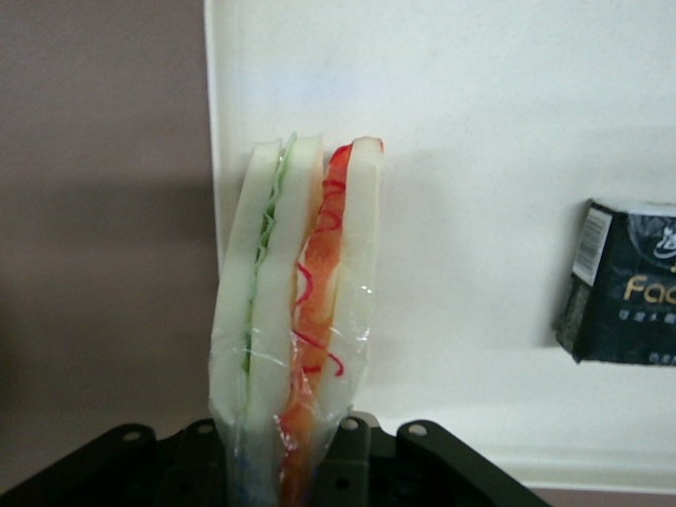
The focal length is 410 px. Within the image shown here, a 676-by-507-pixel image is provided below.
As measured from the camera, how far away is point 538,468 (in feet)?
0.793

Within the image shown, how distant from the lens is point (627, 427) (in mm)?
232

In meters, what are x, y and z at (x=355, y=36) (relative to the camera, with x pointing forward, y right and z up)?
(0.171, 0.006, 0.093)

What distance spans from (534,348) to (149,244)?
0.679ft

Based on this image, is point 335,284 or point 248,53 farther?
point 248,53

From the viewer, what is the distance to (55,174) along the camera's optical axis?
0.637 feet

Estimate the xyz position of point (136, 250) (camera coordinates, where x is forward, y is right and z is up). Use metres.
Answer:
(0.206, -0.103, 0.004)

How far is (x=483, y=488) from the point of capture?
84mm

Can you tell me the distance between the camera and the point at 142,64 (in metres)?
0.177

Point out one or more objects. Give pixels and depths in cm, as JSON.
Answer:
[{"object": "sandwich", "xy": [301, 306], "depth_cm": 13.2}]

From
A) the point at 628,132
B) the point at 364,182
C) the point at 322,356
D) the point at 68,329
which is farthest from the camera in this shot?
the point at 68,329

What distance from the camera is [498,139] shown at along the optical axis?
18.3 cm

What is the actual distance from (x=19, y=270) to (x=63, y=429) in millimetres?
101

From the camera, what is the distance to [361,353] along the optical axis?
130 millimetres

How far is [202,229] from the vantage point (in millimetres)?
201

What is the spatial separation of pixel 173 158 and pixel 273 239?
81 mm

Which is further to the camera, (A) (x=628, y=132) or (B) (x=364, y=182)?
(A) (x=628, y=132)

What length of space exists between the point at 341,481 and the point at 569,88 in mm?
179
